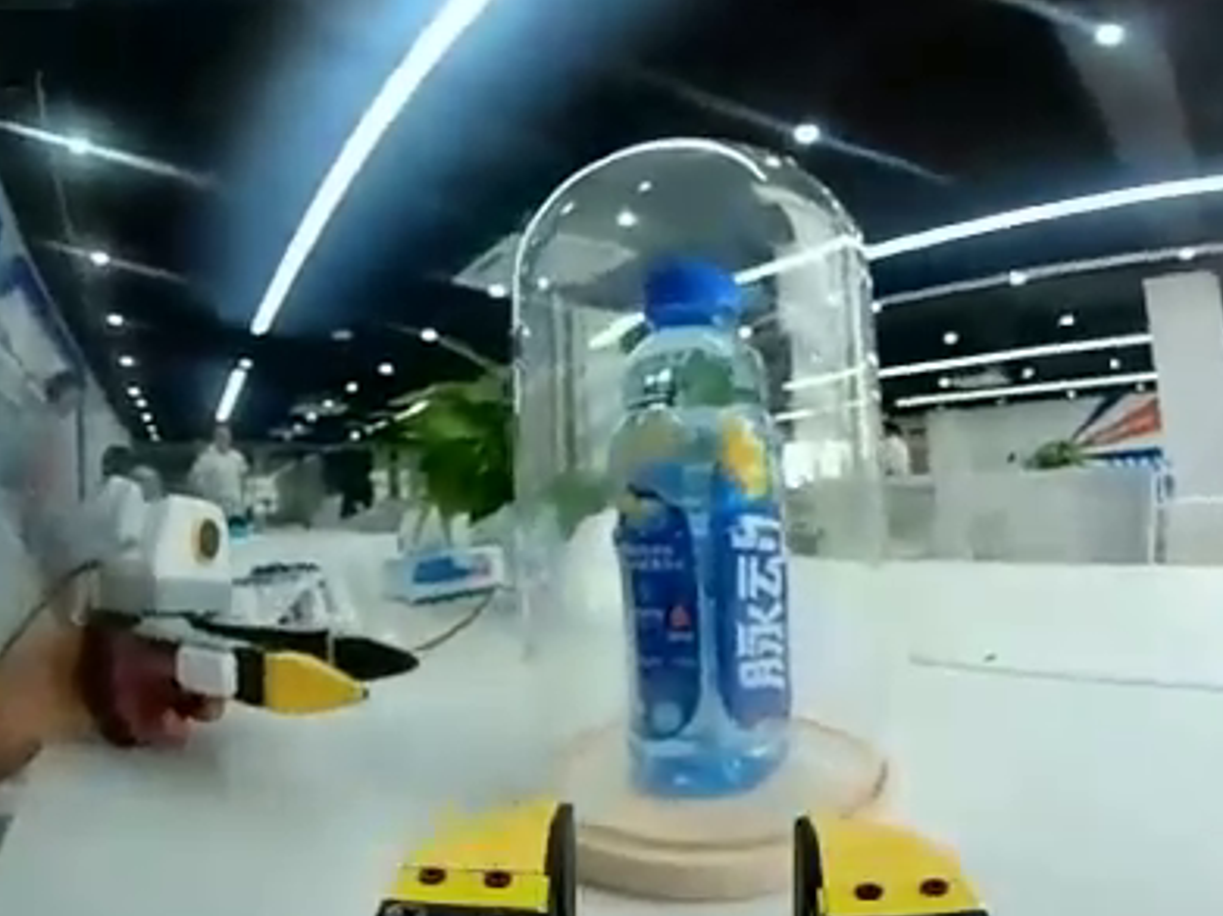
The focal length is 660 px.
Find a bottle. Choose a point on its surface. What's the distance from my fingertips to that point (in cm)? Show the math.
Where the fingertips would meet: pixel (742, 762), depth ≈ 12.8 cm
Bottle: pixel (699, 489), depth ≈ 23.6 cm
Ahead = object depth - fingertip depth = 23.6 - 12.8 = 10.8 cm
Right of the fingertips ≈ -0.7 cm
Down from the fingertips ≈ -5.6 cm
Distance = sqrt(ahead^2 + right^2 + down^2) = sqrt(10.8^2 + (-0.7)^2 + (-5.6)^2) = 12.2 cm
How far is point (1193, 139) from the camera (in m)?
2.477
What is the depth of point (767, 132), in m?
3.059
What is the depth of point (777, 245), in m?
0.240
